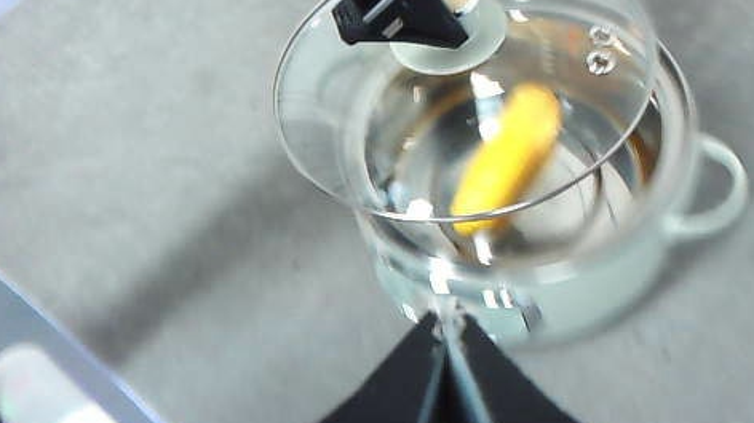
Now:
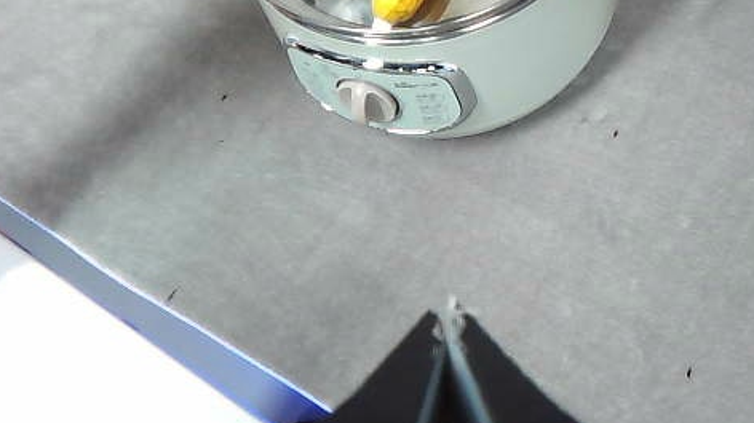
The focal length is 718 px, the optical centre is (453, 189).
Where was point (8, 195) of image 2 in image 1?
[81, 338]
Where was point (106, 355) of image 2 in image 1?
out of view
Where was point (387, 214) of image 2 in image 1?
hidden
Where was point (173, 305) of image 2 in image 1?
out of view
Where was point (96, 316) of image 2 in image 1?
out of view
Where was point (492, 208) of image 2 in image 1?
hidden
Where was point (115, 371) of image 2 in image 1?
out of view
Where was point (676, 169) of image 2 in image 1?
[723, 403]
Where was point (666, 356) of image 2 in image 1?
out of view
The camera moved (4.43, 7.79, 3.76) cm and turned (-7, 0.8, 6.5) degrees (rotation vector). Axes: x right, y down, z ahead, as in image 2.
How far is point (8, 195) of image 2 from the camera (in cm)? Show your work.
Same point in image 1: (81, 338)
Lens distortion: small
With the camera's turn undone = (81, 338) rotated by (7, -0.8, -6.5) degrees = (90, 290)
Disparity in y = 290 - 195 = 95 px
Pixels from centre = 290 - 189 = 101 px
Depth = (focal length · move down - pixels from centre · move ahead) / disparity = (718 · 7.79 - 101 · 3.76) / 95 = (5593.22 - 379.76) / 95 = 5213.46 / 95 = 54.9 cm
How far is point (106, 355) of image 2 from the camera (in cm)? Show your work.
Same point in image 1: out of view, so can't triangulate
Depth ≈ 49.7 cm
